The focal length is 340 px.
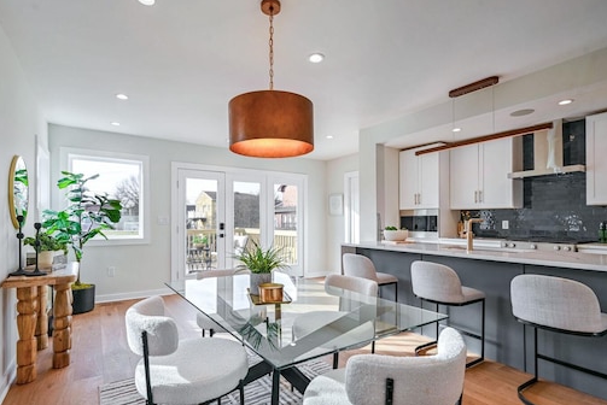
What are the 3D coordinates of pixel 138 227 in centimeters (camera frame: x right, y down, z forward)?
(-245, 37, 488)

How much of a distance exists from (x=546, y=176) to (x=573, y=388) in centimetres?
269

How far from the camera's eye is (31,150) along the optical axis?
3.18 meters

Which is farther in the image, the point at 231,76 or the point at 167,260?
the point at 167,260

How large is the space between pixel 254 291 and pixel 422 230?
3.70m

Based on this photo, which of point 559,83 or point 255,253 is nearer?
point 255,253

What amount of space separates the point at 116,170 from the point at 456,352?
194 inches

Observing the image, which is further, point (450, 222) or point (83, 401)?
point (450, 222)

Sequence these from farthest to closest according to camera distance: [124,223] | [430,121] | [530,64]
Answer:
[124,223], [430,121], [530,64]

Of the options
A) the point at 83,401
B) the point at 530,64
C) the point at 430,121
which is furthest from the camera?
the point at 430,121

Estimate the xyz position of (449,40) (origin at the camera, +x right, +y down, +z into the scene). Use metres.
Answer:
(1.02, -1.14, 2.49)

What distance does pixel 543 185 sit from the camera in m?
4.34

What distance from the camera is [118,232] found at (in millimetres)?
4735

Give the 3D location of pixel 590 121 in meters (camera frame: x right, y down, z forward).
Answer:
(2.92, -0.83, 3.68)

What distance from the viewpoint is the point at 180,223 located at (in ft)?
17.0

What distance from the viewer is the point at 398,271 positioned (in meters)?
3.59

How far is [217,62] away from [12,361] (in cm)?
275

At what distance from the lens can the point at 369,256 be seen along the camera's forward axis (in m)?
3.92

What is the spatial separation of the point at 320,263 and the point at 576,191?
13.6 ft

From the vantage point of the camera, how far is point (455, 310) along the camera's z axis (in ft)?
10.3

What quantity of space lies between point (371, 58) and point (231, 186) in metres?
3.57

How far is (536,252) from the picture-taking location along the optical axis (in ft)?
9.63

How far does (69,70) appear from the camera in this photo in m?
2.81
